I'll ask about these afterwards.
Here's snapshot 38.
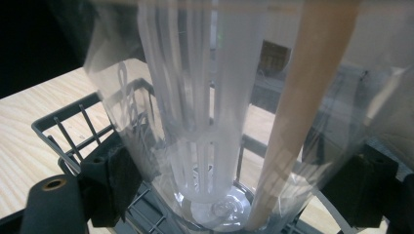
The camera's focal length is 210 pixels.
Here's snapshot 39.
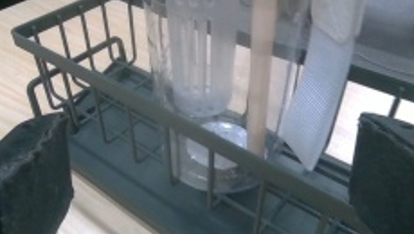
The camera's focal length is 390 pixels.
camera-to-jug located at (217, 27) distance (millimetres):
158
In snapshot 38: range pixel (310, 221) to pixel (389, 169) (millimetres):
166
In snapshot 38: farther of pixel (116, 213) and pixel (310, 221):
pixel (310, 221)
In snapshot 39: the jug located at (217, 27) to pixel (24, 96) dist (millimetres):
260
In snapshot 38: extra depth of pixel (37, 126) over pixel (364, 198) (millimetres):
86
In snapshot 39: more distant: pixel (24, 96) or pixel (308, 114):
pixel (24, 96)
